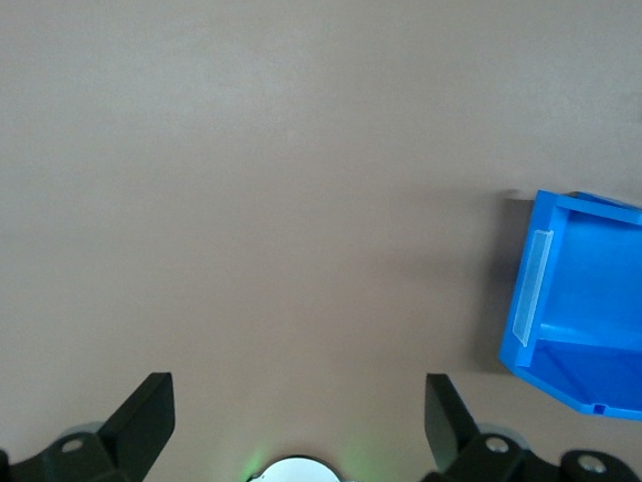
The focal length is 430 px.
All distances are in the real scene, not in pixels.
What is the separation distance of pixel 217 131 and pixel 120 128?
132 millimetres

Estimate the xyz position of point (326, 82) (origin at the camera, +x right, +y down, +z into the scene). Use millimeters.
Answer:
(7, -200, 539)

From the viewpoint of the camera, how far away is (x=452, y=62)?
521 mm

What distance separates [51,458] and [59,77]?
1.985 feet

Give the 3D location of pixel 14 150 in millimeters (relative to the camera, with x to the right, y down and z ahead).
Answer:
(-424, -125, 594)

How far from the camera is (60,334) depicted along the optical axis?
2.168ft

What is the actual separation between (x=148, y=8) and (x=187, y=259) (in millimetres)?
328

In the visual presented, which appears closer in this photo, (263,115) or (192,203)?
(263,115)

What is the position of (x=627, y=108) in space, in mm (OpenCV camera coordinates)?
(378, -163, 518)

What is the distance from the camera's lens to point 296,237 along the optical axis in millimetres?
592

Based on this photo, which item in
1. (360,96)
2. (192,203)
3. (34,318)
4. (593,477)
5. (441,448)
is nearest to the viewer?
(593,477)

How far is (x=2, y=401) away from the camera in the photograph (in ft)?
2.295

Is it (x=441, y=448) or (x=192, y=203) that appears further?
(x=192, y=203)

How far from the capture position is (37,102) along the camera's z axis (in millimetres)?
575

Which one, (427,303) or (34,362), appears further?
(34,362)

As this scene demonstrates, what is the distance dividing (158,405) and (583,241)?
1.892ft

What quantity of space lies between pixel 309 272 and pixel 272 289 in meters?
0.060

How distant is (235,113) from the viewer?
1.830 ft

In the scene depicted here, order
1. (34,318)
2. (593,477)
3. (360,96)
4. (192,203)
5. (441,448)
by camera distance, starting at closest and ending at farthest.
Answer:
(593,477), (441,448), (360,96), (192,203), (34,318)

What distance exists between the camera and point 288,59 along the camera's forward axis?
0.536 m

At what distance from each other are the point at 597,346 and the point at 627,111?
312 mm

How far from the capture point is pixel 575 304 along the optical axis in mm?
571

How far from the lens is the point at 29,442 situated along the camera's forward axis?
0.717 meters
